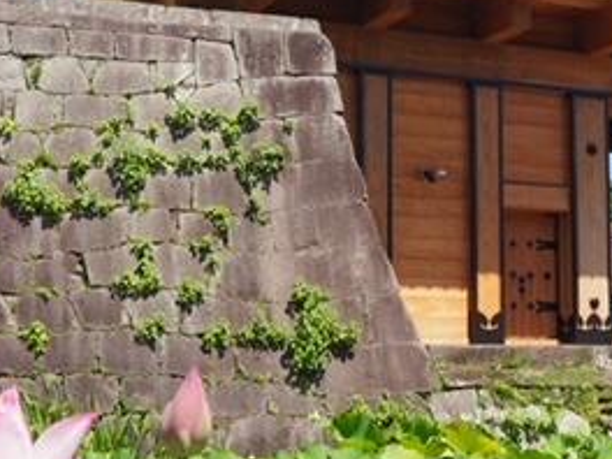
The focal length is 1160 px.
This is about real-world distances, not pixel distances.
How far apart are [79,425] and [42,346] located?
661 centimetres

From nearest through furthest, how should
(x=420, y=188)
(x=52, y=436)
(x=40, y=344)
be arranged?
(x=52, y=436) < (x=40, y=344) < (x=420, y=188)

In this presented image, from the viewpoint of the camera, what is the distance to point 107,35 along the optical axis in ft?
26.4

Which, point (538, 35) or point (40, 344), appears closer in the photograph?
point (40, 344)

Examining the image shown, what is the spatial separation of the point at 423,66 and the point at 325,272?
3.72 m

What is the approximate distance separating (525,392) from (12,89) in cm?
447

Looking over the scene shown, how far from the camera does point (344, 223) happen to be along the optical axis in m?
8.02

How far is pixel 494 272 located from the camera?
10995 mm

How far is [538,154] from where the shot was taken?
37.5 ft

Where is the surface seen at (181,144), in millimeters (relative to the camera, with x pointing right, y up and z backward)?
(-841, 579, -8015)

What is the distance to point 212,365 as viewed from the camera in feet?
24.9

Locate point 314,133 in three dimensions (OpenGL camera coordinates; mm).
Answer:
(62, 678, -8194)

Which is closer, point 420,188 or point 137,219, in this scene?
point 137,219

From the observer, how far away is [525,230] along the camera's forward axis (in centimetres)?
1157

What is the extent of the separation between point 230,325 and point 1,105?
2.07 metres

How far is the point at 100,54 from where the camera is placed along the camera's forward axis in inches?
315

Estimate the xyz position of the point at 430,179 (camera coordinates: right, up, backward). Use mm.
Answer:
(1177, 471, -10920)

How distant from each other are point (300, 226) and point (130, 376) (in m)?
1.55

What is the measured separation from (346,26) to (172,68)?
10.0 ft

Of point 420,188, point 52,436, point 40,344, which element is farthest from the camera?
point 420,188

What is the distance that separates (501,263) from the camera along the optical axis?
11129 millimetres

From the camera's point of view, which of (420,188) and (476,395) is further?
(420,188)

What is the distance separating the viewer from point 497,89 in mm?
11268
